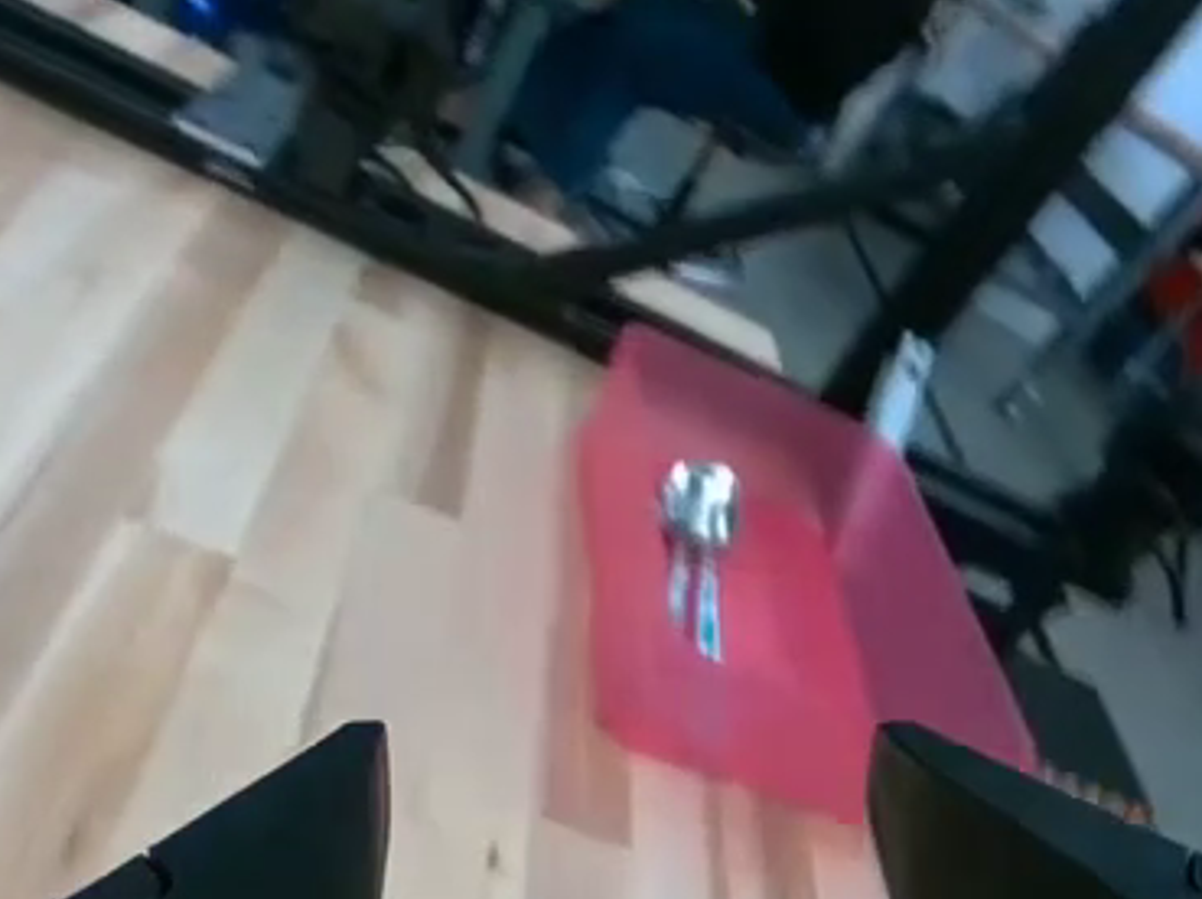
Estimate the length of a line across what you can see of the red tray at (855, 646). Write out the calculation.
True size: about 21.5 cm
Opposite edges: (584, 515), (1010, 695)
Size in the image = sqrt((1010 - 584)^2 + (695 - 515)^2) = 462 px
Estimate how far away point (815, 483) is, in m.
0.654
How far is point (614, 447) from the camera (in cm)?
52.8
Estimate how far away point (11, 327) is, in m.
0.446
